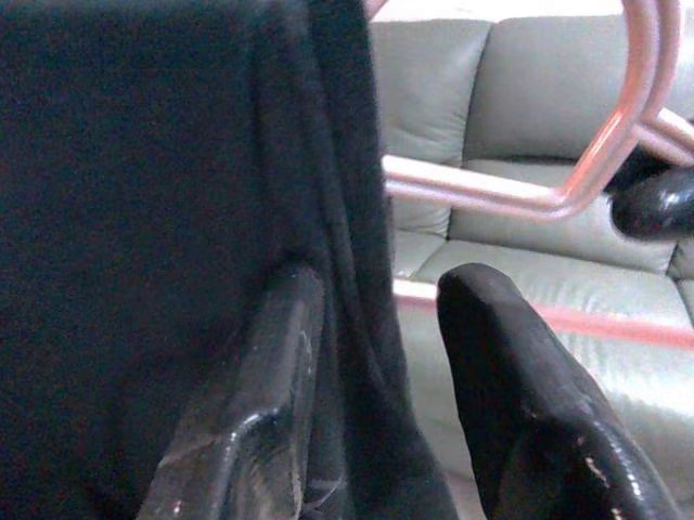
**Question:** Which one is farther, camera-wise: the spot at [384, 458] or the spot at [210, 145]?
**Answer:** The spot at [384, 458].

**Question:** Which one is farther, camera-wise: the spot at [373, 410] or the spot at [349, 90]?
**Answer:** The spot at [373, 410].

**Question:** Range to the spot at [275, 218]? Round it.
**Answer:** 10 cm.

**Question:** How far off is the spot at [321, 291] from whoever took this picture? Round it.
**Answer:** 10 cm.

